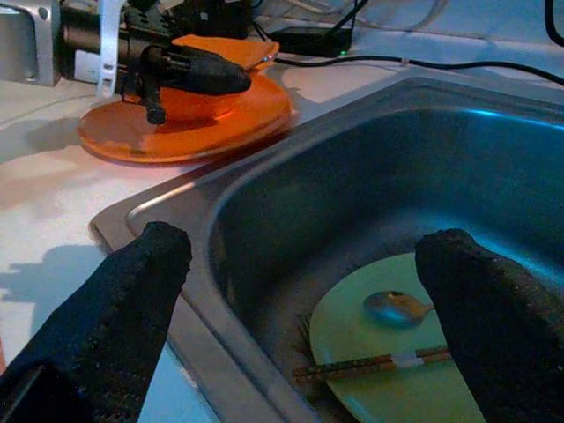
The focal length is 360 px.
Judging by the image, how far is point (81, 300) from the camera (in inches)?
2.57

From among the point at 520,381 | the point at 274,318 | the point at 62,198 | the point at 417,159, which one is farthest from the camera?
the point at 417,159

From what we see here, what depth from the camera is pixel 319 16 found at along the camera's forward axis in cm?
59.7

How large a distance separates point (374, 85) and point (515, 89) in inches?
6.15

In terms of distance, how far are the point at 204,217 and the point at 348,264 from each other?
8.34 inches

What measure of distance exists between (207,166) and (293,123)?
0.115m

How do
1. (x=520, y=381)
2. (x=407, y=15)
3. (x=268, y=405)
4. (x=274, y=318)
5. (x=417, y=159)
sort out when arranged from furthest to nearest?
(x=407, y=15) > (x=417, y=159) > (x=274, y=318) > (x=268, y=405) > (x=520, y=381)

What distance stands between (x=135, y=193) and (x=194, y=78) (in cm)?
10.8

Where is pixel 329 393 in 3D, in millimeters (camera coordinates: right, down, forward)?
(41, 160, 305)

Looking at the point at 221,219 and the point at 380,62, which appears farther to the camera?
the point at 380,62

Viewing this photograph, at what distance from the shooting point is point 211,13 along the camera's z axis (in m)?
0.674

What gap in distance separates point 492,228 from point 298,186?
239 millimetres

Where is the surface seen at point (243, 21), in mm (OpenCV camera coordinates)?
(-77, -377, 709)

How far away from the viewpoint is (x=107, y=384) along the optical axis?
6.1 centimetres

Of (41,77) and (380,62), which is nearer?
(41,77)

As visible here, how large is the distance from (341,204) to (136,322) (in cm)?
35.0

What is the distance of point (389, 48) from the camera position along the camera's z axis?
0.524m

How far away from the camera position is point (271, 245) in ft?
1.147

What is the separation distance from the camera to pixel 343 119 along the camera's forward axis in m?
0.382

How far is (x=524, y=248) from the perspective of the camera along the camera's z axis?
0.389m

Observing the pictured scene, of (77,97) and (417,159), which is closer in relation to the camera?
(417,159)

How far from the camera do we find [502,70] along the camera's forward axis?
42.4cm

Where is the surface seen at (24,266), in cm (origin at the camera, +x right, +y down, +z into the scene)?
(-17.4, 3.9, 23.8)
